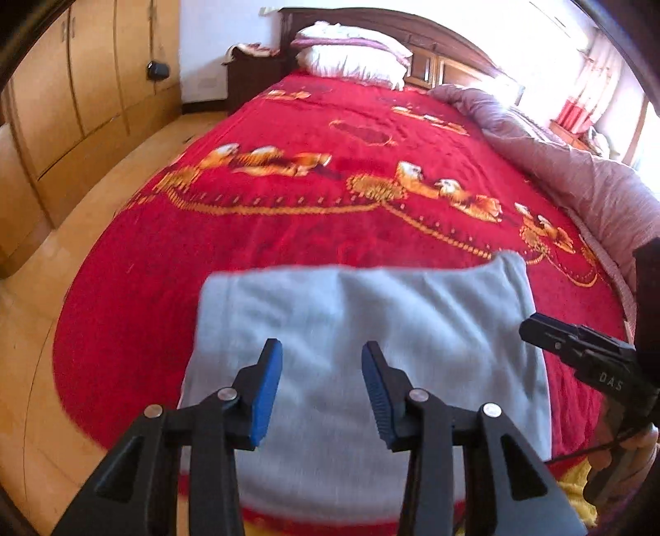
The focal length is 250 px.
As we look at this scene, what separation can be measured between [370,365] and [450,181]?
40.4 centimetres

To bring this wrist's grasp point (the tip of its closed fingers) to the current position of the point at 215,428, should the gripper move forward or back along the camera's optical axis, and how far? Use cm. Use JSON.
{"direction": "back", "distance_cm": 7.1}

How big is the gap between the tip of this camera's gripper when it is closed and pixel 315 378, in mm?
43

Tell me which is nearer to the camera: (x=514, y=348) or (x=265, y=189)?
(x=514, y=348)

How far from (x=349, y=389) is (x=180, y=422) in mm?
118

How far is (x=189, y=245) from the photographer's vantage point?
0.225m

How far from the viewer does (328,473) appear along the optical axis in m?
0.125

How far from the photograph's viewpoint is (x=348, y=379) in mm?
162

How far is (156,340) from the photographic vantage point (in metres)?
0.164

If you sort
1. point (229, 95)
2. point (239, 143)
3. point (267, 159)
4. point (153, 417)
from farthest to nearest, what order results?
point (229, 95)
point (239, 143)
point (267, 159)
point (153, 417)

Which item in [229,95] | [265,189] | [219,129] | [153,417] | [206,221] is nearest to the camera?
[153,417]

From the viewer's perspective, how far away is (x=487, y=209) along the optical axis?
341 mm

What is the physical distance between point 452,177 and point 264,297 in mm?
419

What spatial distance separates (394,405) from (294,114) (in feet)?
2.087

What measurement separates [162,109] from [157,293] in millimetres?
2227

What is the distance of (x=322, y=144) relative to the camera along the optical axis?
39.8 cm

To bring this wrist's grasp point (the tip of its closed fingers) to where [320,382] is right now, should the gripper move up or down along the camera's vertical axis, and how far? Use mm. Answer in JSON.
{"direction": "down", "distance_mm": 33}

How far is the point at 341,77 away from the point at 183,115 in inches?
64.68

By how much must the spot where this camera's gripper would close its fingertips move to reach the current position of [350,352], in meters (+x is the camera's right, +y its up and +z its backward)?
(0.022, -0.014, -0.035)

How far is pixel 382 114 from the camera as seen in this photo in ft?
2.059

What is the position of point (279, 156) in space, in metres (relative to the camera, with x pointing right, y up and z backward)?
(-0.060, 0.187, -0.344)

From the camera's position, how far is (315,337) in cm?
16.3

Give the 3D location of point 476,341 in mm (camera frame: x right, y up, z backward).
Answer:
(131, -50, -176)

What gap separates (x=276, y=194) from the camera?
282mm

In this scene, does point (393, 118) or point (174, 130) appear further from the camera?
point (174, 130)

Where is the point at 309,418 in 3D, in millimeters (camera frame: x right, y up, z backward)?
(-6, -89, -146)
